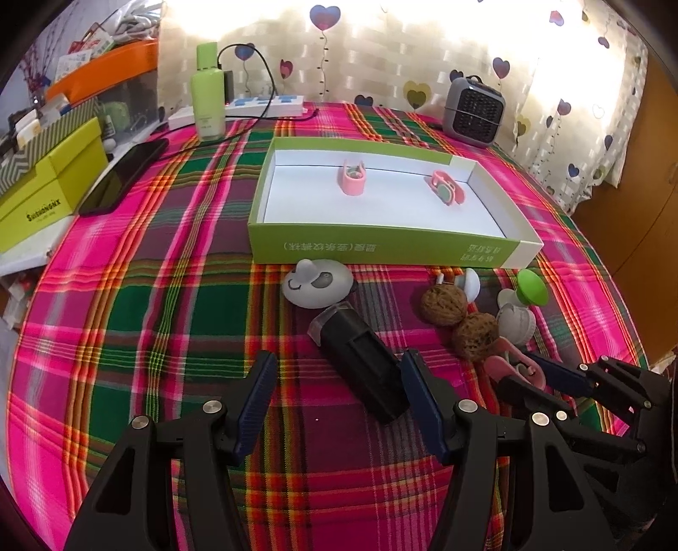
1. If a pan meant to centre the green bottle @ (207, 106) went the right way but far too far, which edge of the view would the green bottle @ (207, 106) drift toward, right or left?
Right
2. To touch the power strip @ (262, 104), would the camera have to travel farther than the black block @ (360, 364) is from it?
Yes
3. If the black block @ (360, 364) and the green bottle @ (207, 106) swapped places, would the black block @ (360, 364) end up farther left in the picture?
Yes
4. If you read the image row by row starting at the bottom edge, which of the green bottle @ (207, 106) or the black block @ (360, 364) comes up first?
The black block
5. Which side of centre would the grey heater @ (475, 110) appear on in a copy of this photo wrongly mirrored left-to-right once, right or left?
Left
